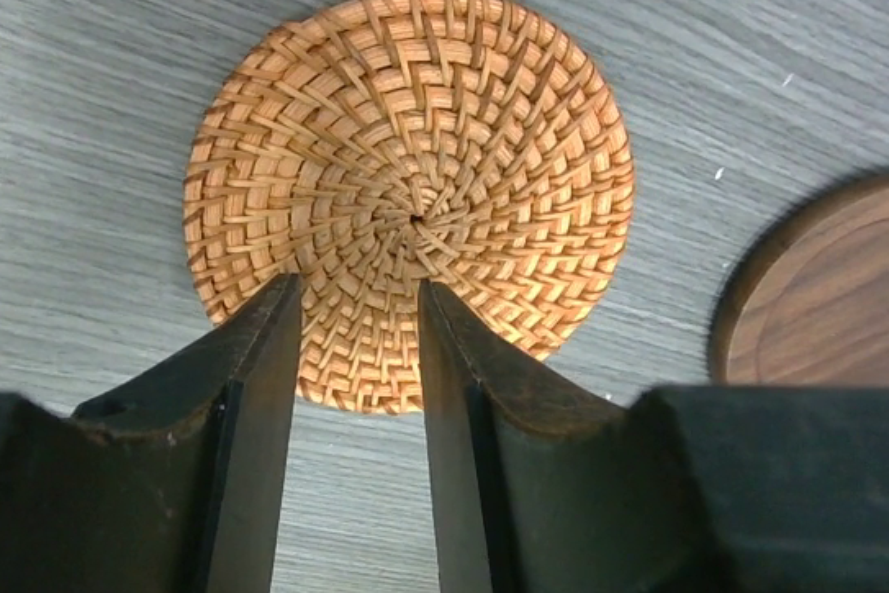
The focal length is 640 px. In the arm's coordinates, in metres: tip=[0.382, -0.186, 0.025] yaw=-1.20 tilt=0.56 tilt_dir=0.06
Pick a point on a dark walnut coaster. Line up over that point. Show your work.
Dark walnut coaster: at (803, 315)
Where the gripper would land: (354, 284)
Gap right in the picture: about 0.127 m
Gap up in the picture: about -0.019 m
Picture right, in the arm's axes = (cos(yaw), sin(yaw)) = (cos(-1.20), sin(-1.20)) = (0.362, -0.932)
Picture up, in the arm's axes = (-sin(yaw), cos(yaw)) = (0.932, 0.362)
Move = gap right * picture right + gap up * picture up = 0.127 * (0.362, -0.932) + (-0.019) * (0.932, 0.362) = (0.028, -0.125) m
Goal = tip + move = (0.382, -0.186) + (0.028, -0.125) = (0.410, -0.311) m
Length of the move = sqrt(0.028^2 + (-0.125)^2) = 0.128 m
Lined up to begin with (within 0.02 m)? 0.128 >= 0.02, so no
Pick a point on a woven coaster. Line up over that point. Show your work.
Woven coaster: at (403, 138)
Where the gripper would land: (354, 284)
Gap right in the picture: about 0.010 m
Gap up in the picture: about 0.035 m
Picture right, in the arm's axes = (cos(yaw), sin(yaw)) = (cos(-1.20), sin(-1.20)) = (0.362, -0.932)
Picture up, in the arm's axes = (-sin(yaw), cos(yaw)) = (0.932, 0.362)
Move = gap right * picture right + gap up * picture up = 0.010 * (0.362, -0.932) + 0.035 * (0.932, 0.362) = (0.036, 0.003) m
Goal = tip + move = (0.382, -0.186) + (0.036, 0.003) = (0.418, -0.183) m
Length of the move = sqrt(0.036^2 + 0.003^2) = 0.036 m
Lined up to begin with (within 0.02 m)? 0.036 >= 0.02, so no
